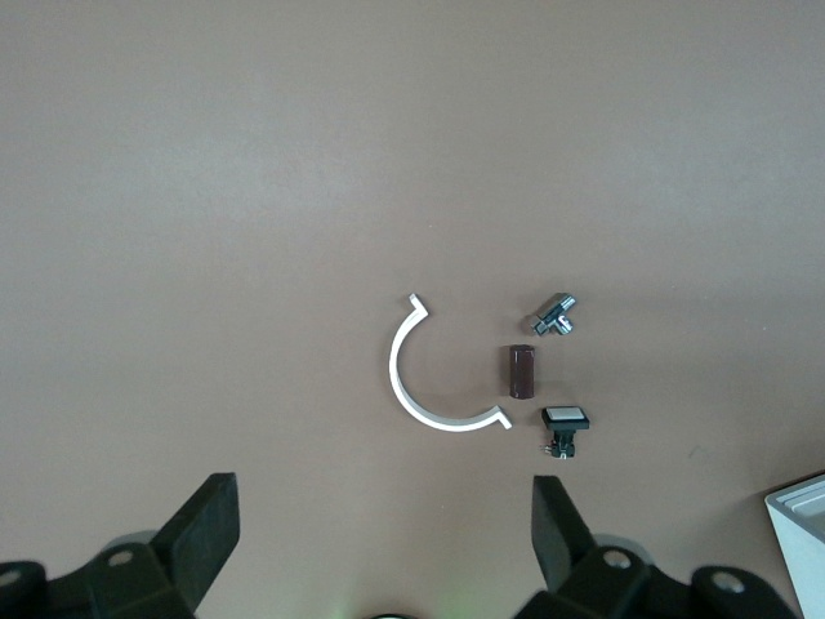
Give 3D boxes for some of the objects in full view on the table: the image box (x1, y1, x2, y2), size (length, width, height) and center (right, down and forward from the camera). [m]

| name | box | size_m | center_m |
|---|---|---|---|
| metal pipe fitting | [530, 293, 576, 337] | [0.050, 0.046, 0.019] | [0.165, 0.005, 0.592] |
| white curved plastic part | [389, 294, 512, 432] | [0.196, 0.092, 0.022] | [0.026, 0.087, 0.605] |
| dark brown cylinder | [509, 344, 535, 400] | [0.062, 0.026, 0.024] | [0.130, 0.073, 0.601] |

